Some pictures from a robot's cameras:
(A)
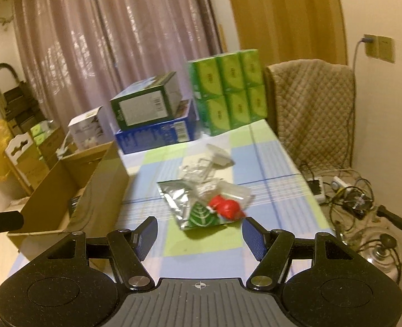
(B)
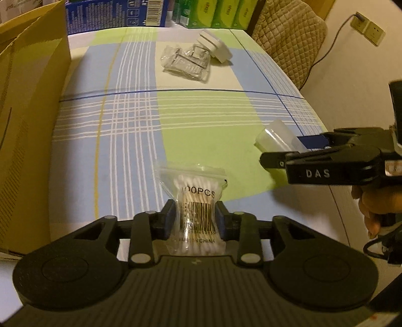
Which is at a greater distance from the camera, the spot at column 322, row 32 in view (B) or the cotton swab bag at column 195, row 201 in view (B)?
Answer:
The spot at column 322, row 32 in view (B)
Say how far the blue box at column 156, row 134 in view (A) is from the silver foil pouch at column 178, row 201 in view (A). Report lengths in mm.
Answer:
~349 mm
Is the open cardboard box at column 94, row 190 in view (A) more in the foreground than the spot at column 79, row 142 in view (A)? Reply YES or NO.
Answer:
YES
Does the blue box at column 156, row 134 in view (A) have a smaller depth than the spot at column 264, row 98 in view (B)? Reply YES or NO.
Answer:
NO
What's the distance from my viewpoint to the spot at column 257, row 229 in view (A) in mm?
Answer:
~103 mm
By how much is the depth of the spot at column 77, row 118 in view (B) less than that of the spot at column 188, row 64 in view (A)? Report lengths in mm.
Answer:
424 mm
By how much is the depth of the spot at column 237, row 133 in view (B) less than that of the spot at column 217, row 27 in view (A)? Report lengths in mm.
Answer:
1081 mm
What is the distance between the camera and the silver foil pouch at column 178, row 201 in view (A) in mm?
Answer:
~441 mm
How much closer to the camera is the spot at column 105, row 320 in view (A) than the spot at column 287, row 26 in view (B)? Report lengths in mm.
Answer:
500 mm
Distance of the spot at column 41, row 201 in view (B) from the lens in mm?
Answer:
~128 mm
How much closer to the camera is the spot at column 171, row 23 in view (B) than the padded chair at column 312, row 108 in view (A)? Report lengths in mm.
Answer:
350 mm
